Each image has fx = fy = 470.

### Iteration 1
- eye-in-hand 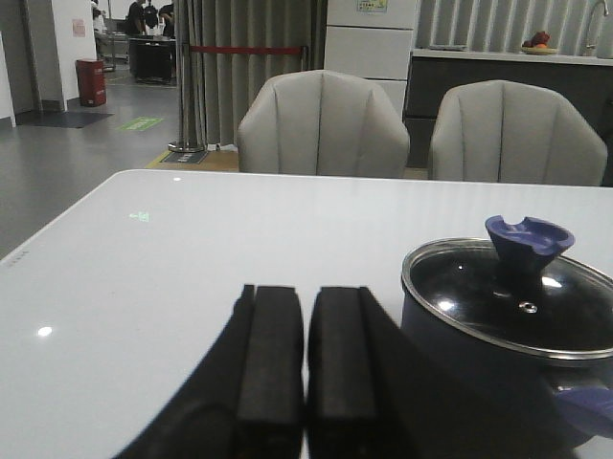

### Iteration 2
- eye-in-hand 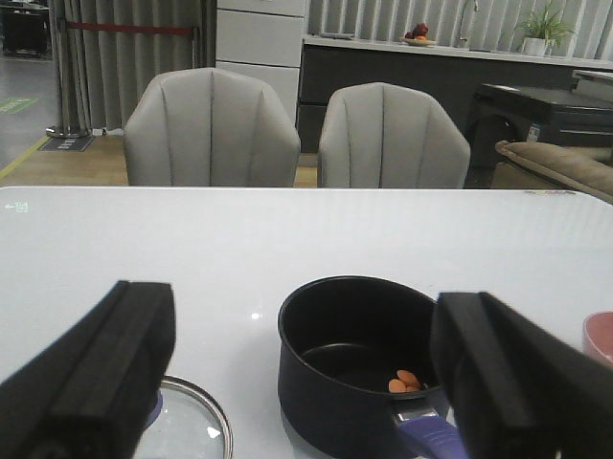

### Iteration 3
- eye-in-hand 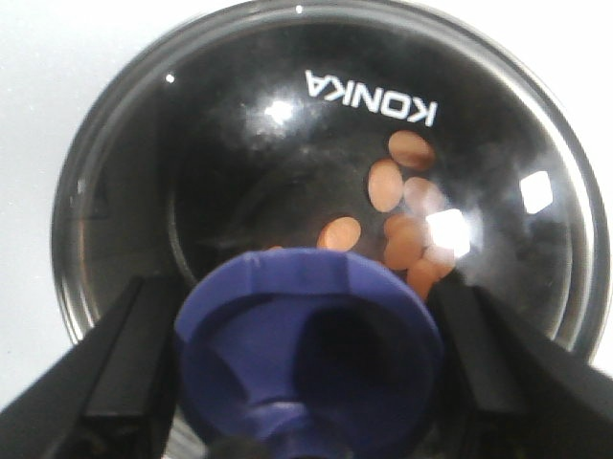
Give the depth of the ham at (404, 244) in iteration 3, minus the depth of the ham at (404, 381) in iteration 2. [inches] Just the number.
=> -9.3
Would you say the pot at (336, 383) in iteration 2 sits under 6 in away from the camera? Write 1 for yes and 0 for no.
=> 0
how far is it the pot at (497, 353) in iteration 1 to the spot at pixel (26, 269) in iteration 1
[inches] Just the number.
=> 19.4
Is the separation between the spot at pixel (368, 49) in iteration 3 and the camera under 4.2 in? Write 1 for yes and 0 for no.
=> 0
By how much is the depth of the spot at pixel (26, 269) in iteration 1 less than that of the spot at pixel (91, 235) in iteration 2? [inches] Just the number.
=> 7.1
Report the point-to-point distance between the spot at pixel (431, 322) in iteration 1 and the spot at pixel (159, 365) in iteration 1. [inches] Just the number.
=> 8.9
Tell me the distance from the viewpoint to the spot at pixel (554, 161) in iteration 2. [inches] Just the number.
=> 67.0
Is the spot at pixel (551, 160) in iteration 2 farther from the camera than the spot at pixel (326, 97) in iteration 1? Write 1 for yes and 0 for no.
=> 1
